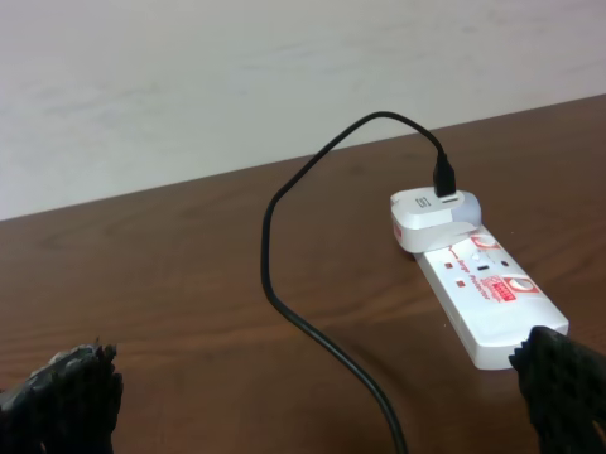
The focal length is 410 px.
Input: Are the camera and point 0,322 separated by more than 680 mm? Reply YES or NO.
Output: NO
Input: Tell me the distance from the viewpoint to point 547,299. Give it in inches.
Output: 10.8 in
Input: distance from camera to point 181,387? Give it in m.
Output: 0.300 m
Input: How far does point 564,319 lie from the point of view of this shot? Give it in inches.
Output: 10.2 in
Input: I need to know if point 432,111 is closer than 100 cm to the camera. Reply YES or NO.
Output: YES
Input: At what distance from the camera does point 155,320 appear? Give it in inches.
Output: 14.5 in
